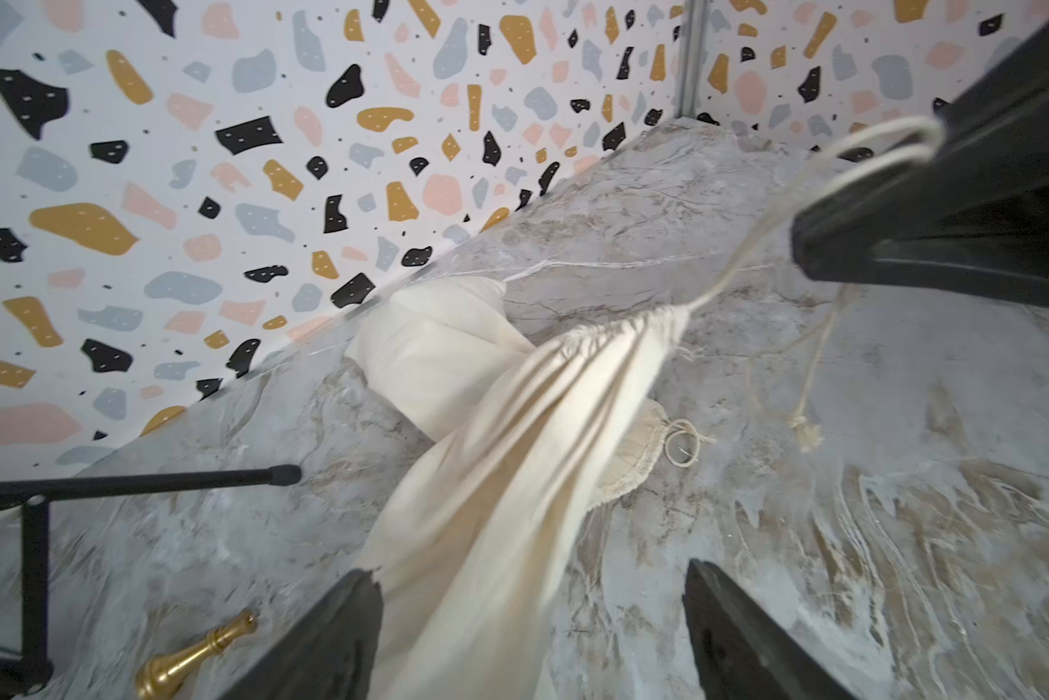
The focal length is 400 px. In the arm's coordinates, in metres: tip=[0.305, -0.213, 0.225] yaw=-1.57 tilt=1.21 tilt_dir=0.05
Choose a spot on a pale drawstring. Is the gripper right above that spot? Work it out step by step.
Pale drawstring: at (679, 427)
Where the gripper would land: (580, 685)
Gap right in the image ~ 0.101 m
Gap up in the image ~ 0.165 m
Image right, in the arm's axes = (cos(yaw), sin(yaw)) = (cos(-1.57), sin(-1.57)) = (0.001, -1.000)
Image up, in the arm's axes = (-sin(yaw), cos(yaw)) = (1.000, 0.001)
Move = gap right * image right + gap up * image up = 0.101 * (0.001, -1.000) + 0.165 * (1.000, 0.001) = (0.165, -0.101) m
Goal = tip + move = (0.305, -0.213) + (0.165, -0.101) = (0.470, -0.314) m
Length of the move = sqrt(0.165**2 + (-0.101)**2) = 0.193 m
Lined up (within 0.02 m)? 0.193 >= 0.02, so no
